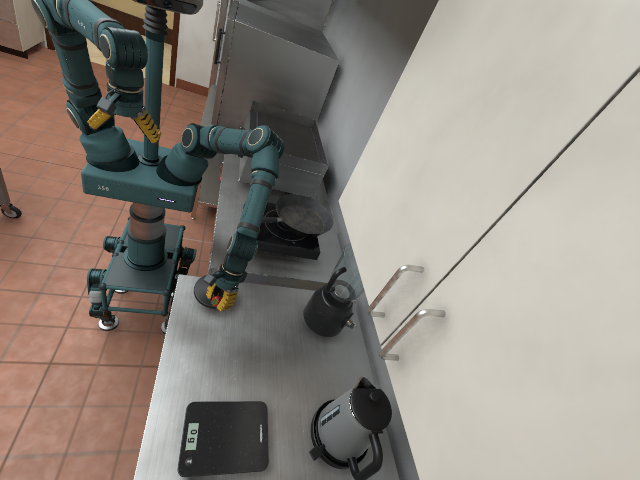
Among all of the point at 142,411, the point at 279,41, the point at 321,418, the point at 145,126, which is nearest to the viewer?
the point at 145,126

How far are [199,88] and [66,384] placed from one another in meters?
3.83

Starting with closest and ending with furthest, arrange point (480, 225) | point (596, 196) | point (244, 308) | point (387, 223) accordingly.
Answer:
point (596, 196) < point (480, 225) < point (387, 223) < point (244, 308)

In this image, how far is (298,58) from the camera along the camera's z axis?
6.512 feet

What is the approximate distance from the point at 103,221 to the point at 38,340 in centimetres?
93.1

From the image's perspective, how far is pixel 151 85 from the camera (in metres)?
1.11

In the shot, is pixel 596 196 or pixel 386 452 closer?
pixel 596 196

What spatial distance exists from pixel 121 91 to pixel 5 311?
5.634ft

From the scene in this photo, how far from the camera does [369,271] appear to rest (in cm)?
68.0

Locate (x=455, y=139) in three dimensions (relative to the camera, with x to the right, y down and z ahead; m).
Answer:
(0.208, -0.155, 0.502)

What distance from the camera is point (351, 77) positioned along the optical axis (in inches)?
74.64

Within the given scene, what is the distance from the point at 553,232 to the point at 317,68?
2.02m

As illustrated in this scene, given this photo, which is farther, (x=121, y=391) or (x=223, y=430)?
(x=121, y=391)

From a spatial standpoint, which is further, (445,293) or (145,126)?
(145,126)

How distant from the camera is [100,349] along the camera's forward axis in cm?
172.9

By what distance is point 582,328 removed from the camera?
299 millimetres

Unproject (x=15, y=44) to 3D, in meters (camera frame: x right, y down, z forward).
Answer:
(-3.082, -1.979, 3.301)

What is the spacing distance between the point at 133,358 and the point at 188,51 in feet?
12.26

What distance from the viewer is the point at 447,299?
461 millimetres

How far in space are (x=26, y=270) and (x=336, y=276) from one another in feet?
6.45

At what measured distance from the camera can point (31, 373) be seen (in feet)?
5.08

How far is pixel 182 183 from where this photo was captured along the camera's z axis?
49.88 inches

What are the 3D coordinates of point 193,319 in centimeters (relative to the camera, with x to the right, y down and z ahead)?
(-41.4, 26.0, 106.7)
